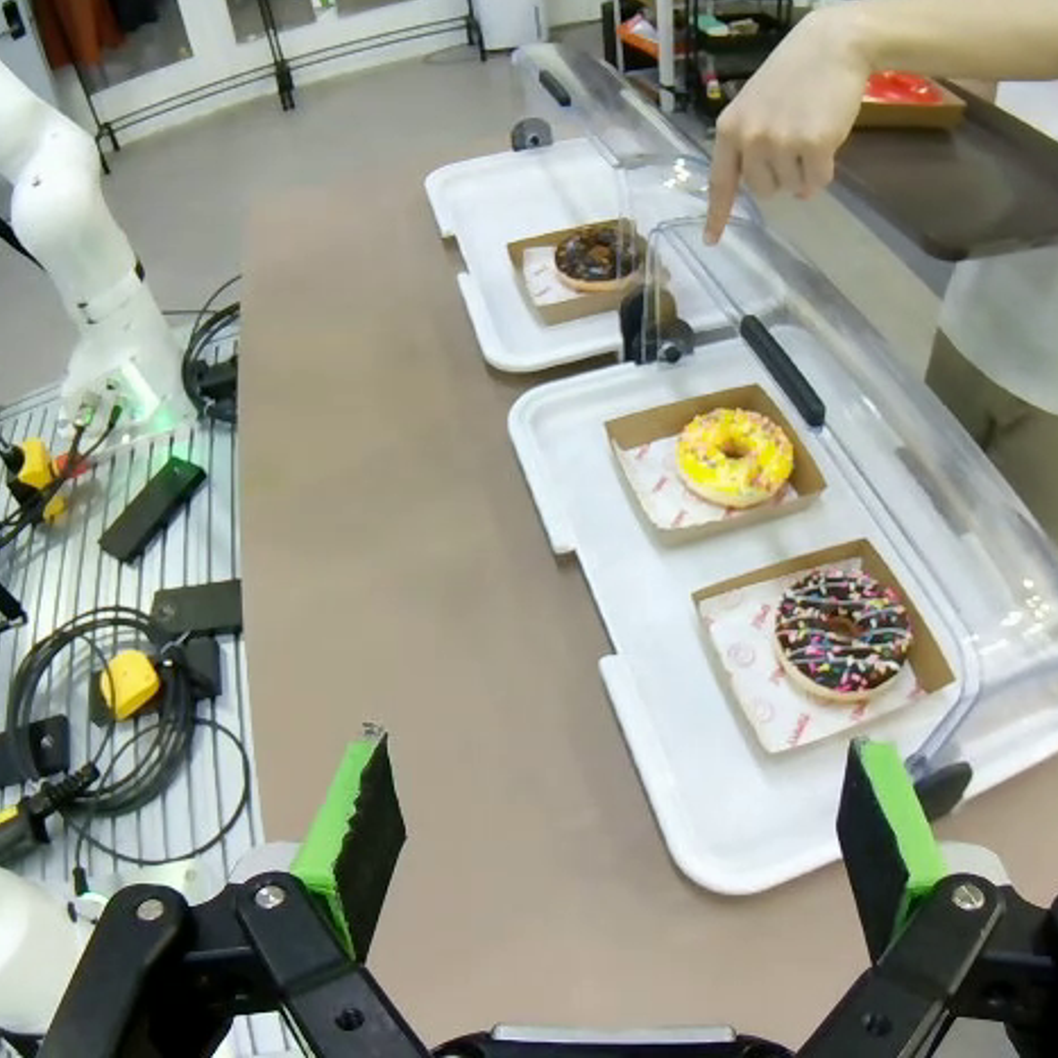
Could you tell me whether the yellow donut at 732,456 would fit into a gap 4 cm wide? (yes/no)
no
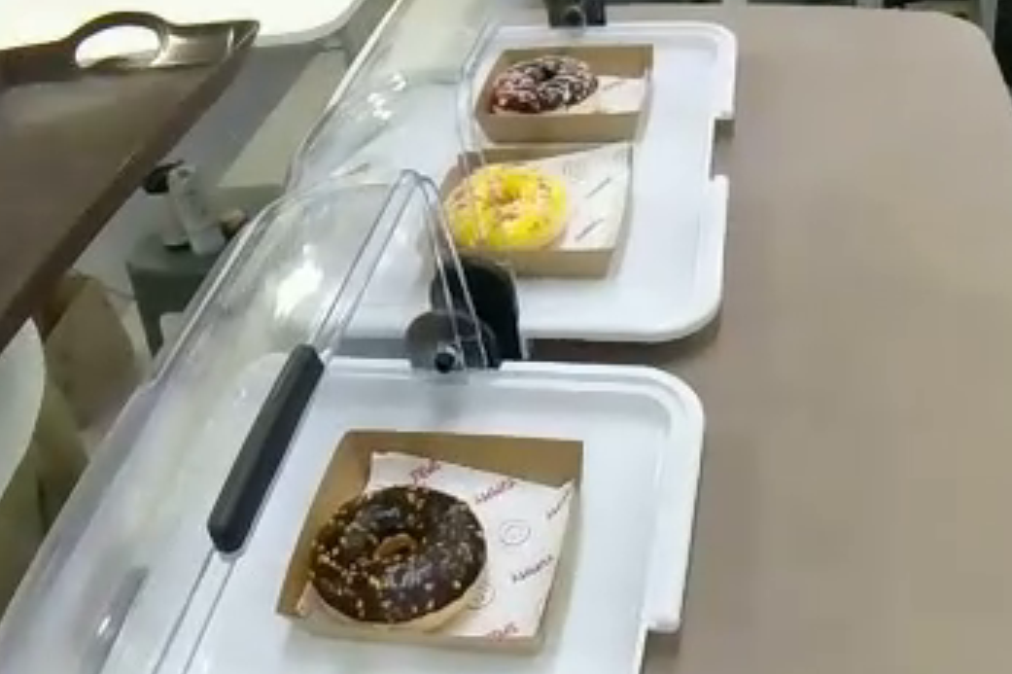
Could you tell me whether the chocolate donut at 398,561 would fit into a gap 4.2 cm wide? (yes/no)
no
